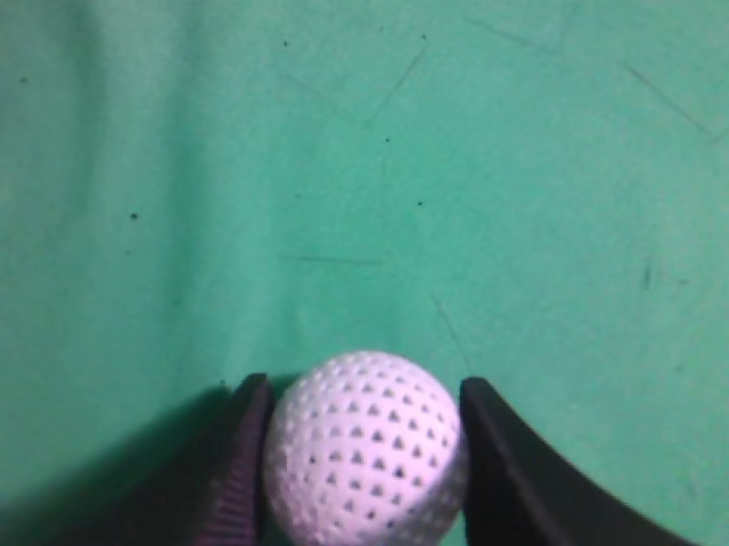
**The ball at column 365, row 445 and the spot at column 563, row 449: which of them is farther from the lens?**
The spot at column 563, row 449.

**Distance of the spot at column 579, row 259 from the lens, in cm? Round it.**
15 cm.

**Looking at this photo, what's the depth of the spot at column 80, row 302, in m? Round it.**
0.14 m.

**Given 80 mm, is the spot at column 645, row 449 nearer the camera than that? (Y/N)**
N.

